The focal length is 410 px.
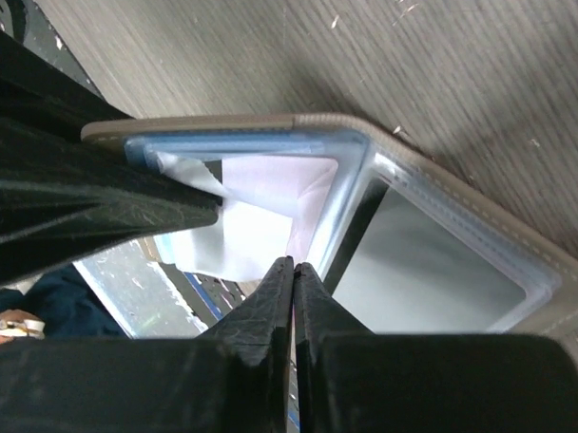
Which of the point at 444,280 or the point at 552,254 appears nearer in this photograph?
the point at 552,254

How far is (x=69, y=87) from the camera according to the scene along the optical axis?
11.6 cm

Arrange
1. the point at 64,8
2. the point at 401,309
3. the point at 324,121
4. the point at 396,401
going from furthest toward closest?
1. the point at 64,8
2. the point at 401,309
3. the point at 324,121
4. the point at 396,401

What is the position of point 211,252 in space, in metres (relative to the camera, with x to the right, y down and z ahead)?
(-0.031, 0.014, 0.167)

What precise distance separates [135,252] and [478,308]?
0.323 metres

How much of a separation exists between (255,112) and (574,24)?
10.8cm

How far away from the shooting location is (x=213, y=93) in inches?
6.80

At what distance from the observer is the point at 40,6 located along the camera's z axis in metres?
0.250

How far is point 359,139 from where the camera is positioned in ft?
0.409

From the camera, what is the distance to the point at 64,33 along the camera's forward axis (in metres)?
0.248

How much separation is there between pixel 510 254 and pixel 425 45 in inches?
2.40

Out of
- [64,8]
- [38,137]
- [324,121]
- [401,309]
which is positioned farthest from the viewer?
[64,8]

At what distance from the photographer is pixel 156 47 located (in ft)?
0.607

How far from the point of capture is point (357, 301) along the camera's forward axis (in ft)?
0.571

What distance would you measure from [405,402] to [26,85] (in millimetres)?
116

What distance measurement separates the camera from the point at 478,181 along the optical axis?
0.358ft

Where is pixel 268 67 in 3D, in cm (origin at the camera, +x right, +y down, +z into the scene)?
(-0.7, -5.1, 14.2)

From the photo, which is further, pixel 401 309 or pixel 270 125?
pixel 401 309

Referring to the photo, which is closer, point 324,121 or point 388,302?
point 324,121

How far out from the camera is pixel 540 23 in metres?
0.081

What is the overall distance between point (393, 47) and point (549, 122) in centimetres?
4.2

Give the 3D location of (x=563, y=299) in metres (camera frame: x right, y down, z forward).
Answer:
(0.074, 0.023, 0.108)

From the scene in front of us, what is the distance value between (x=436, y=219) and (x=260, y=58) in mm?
80
